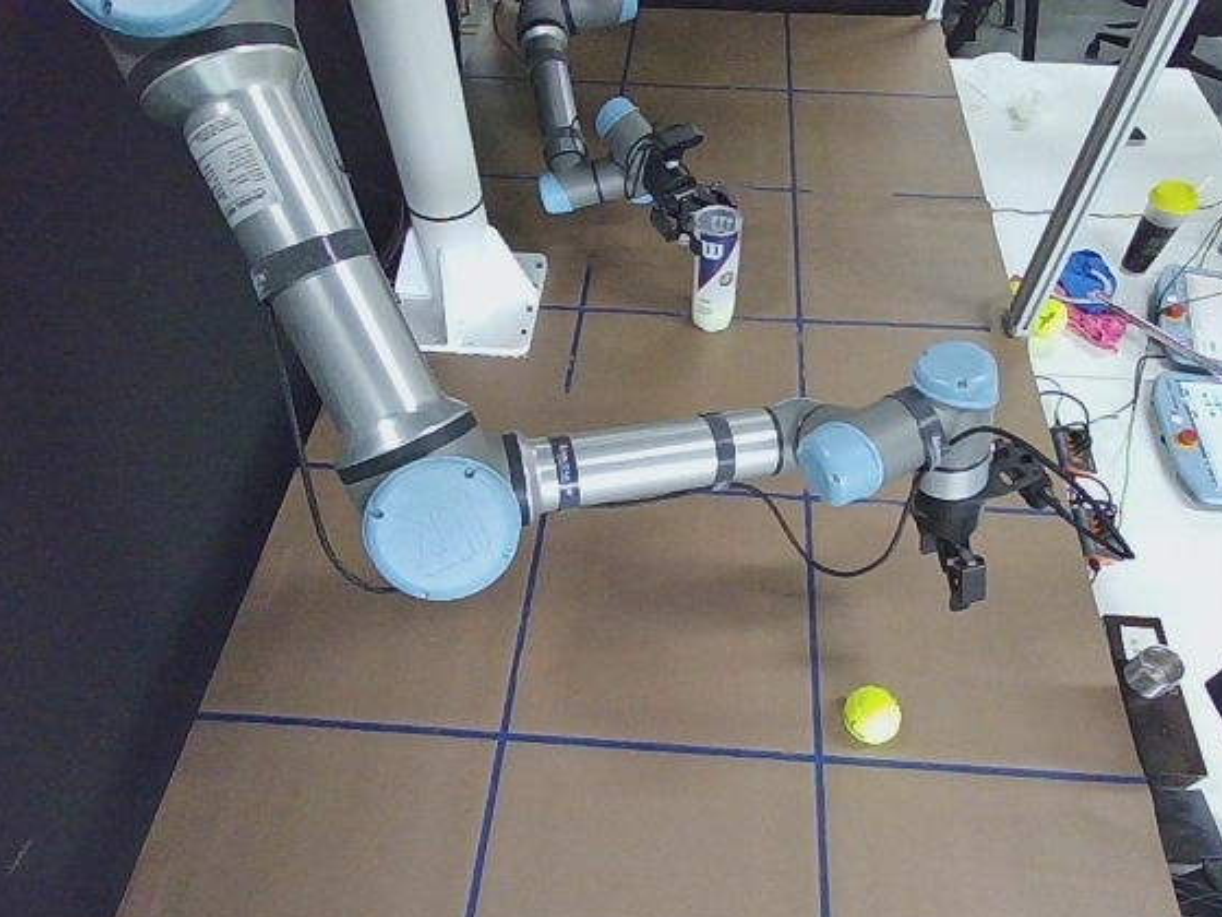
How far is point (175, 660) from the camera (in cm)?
114.2
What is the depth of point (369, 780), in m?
0.99
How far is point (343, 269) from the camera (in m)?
0.58
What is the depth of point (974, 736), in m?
1.02
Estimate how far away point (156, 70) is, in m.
0.52
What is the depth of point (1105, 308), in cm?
159.8
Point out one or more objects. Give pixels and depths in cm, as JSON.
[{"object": "aluminium frame post", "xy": [1148, 62], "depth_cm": 103.9}, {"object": "blue cloth", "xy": [1087, 274], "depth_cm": 167.8}, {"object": "cup with yellow lid", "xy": [1168, 201], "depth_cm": 156.1}, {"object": "pink cloth", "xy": [1107, 330], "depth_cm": 157.2}, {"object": "tennis balls beside cloth", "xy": [1052, 317], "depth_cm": 155.1}, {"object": "small metal cylinder", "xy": [1151, 673], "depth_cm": 108.1}]
